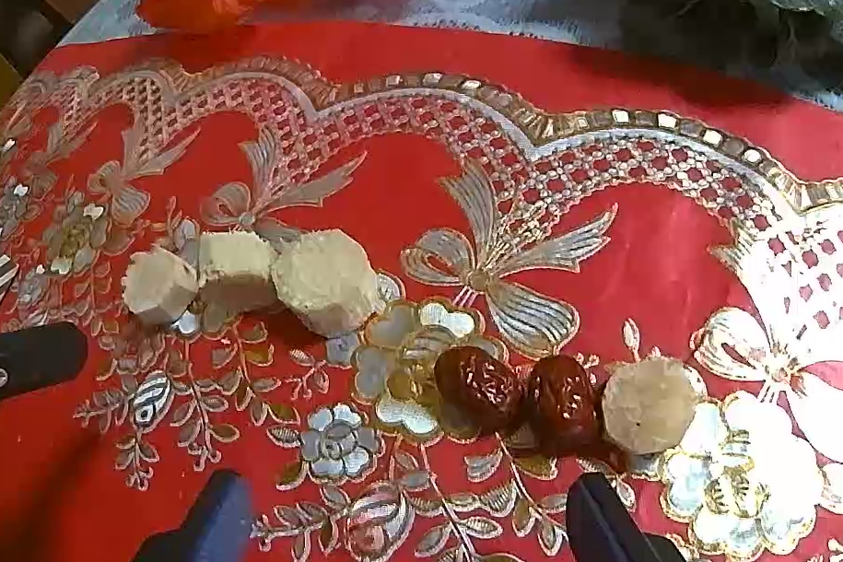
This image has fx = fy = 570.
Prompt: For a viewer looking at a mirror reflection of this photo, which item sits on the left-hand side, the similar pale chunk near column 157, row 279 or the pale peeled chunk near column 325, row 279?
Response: The pale peeled chunk.

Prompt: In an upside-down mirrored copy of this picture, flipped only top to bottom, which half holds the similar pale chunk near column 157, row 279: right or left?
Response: Left.

